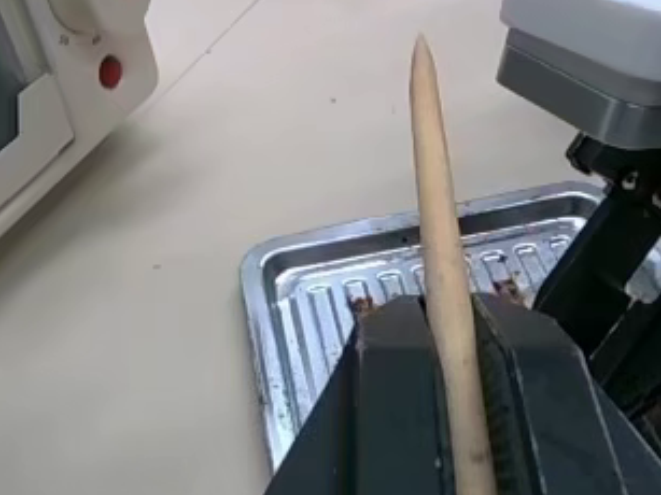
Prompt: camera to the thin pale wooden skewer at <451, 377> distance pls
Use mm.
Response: The depth is 79 mm.

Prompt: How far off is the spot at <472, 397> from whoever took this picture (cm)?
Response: I'd estimate 8 cm.

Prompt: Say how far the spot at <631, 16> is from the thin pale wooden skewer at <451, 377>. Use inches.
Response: About 4 in apart.

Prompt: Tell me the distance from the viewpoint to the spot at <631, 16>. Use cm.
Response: About 16 cm from the camera.

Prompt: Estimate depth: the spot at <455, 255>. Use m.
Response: I'd estimate 0.10 m.

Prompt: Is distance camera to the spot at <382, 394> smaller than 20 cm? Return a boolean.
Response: true

